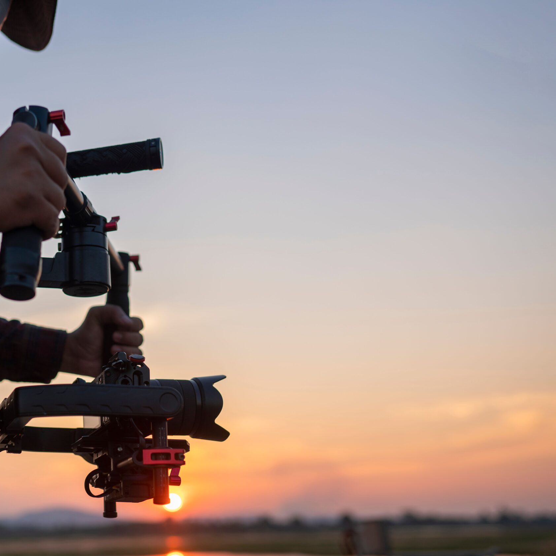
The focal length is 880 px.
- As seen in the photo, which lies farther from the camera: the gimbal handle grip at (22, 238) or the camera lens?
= camera lens
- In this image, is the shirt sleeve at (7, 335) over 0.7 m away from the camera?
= yes
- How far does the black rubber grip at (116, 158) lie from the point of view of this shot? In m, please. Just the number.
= 0.972
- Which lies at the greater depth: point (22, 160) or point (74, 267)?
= point (74, 267)
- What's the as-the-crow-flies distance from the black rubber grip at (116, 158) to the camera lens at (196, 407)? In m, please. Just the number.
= 0.288
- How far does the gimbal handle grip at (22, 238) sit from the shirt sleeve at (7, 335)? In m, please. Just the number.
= 0.518
